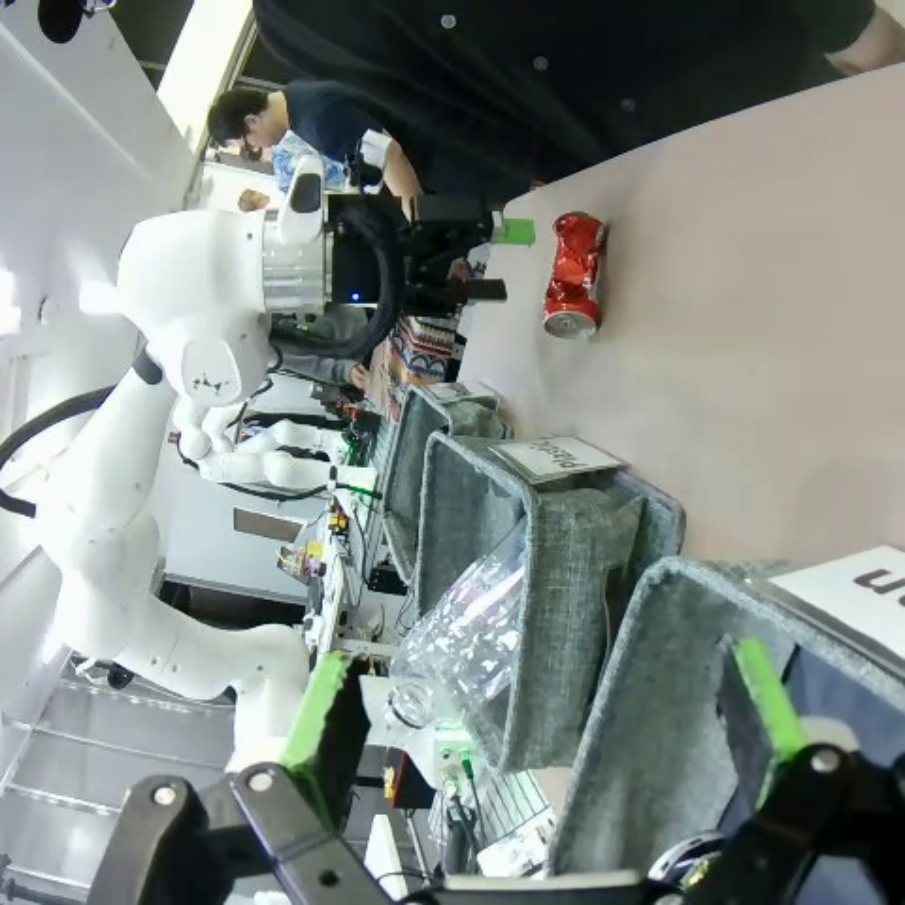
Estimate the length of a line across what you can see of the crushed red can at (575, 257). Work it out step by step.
Actual span ≈ 12.6 cm
Edges: (570, 335), (578, 211)
Span in pixels = √((578 − 570)² + (335 − 211)²) = 124 px
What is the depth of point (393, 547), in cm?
94.1
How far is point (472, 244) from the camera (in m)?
0.534
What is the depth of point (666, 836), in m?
0.367
